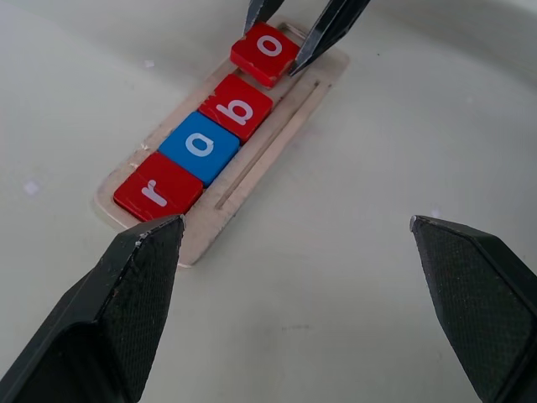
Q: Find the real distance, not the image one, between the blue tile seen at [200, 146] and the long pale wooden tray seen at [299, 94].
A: approximately 6.9 cm
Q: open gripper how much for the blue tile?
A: approximately 3.2 cm
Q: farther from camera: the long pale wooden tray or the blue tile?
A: the long pale wooden tray
